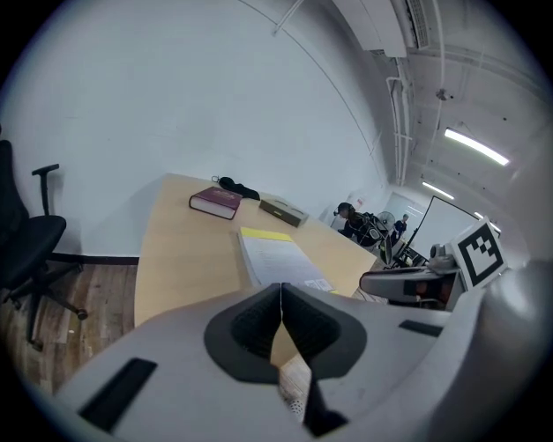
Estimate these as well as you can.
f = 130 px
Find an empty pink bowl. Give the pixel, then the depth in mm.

Can't see any empty pink bowl.

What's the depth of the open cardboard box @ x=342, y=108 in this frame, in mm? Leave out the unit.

Not visible.

Depth to the book @ x=275, y=255, please. Use mm. Leave out the unit.

322

Tell me the distance from the viewpoint to pixel x=202, y=128. Use mm. Leave out the unit.

663

From the camera's point of view, which is nearer: pixel x=160, y=253 or pixel x=254, y=105?

pixel x=160, y=253

